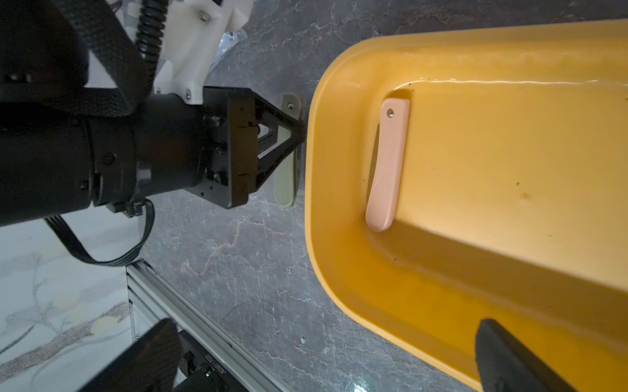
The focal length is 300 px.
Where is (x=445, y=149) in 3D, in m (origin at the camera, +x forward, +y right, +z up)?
(0.203, 0.091, 0.031)

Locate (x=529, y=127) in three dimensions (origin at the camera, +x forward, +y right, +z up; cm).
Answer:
(17.1, 12.7, 3.8)

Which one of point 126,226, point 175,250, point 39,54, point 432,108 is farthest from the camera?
point 126,226

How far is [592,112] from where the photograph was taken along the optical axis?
153 millimetres

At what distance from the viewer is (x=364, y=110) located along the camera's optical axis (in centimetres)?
22.3

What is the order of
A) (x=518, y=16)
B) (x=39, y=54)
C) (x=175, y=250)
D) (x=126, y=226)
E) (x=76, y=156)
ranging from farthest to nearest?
(x=126, y=226)
(x=175, y=250)
(x=518, y=16)
(x=76, y=156)
(x=39, y=54)

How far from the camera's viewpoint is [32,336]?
564 mm

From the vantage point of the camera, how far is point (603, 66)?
0.142 m

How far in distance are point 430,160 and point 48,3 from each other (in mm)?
212

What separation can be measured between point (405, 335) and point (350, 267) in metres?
0.059

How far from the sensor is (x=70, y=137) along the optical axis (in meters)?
0.138

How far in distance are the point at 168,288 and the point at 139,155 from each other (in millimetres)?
456

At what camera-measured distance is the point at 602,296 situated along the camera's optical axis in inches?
6.66

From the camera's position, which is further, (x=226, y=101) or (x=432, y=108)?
(x=432, y=108)

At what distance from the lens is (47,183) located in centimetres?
13.6

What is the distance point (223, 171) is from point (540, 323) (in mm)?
210

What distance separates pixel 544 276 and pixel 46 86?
0.882ft

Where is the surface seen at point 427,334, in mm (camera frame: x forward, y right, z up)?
(186, 68, -76)

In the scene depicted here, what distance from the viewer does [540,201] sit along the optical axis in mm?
177

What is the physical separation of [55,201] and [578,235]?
26.9 cm

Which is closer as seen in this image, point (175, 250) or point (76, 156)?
point (76, 156)

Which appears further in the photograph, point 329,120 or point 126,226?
point 126,226

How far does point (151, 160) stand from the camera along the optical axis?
0.165 m
